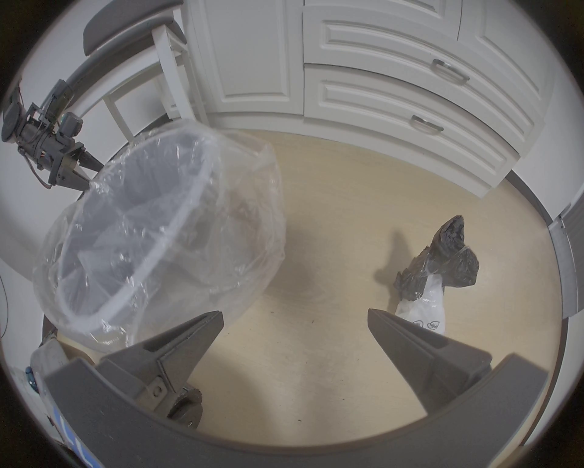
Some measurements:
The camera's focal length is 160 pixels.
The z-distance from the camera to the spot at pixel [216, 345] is 9 inches.
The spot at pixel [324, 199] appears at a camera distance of 15 inches.
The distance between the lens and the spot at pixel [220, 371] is 8 inches.
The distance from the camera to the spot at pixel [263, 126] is 23 inches.
